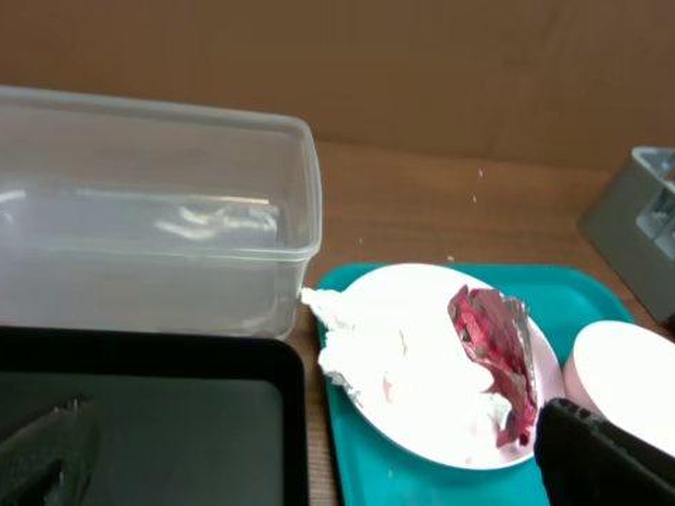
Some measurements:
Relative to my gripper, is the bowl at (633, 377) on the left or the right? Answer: right
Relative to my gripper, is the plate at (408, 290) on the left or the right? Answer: right
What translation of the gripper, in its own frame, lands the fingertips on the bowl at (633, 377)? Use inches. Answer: 10.1 in right, 7.2 in down and 8.6 in forward
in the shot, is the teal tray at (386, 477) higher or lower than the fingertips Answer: lower
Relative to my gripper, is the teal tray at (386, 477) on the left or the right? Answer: right
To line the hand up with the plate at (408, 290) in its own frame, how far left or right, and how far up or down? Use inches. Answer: 3.1 in right and 5.5 in down
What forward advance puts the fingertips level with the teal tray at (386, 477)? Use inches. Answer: approx. 5.3 in
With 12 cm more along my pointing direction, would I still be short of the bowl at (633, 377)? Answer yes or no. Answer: yes
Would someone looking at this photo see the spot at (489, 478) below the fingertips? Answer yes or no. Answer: yes
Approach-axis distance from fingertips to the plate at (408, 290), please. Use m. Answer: approx. 0.289 m
